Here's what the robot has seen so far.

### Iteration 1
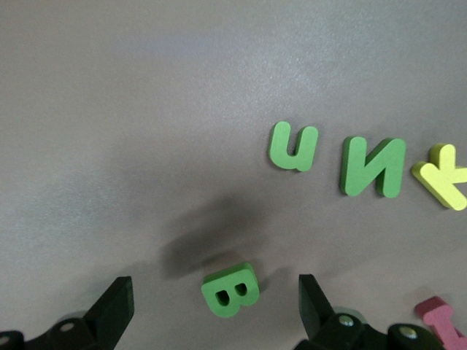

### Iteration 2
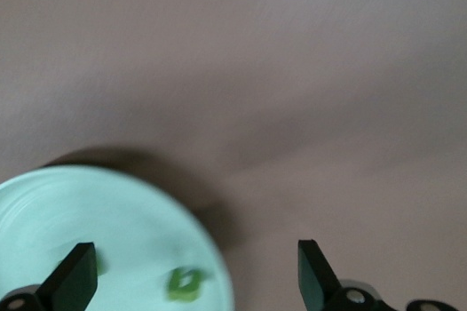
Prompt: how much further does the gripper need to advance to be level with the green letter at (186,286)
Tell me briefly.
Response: Close to 4.5 inches.

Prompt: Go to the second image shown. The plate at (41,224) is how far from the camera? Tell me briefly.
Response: Around 11.4 inches.

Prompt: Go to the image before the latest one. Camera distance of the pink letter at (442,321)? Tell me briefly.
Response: Looks like 5.9 inches.

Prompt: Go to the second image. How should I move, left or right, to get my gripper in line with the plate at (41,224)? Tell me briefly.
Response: For the plate at (41,224), it's left.

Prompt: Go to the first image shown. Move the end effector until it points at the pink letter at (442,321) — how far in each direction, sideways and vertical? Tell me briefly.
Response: Move 4.8 inches right and 0.6 inches down.

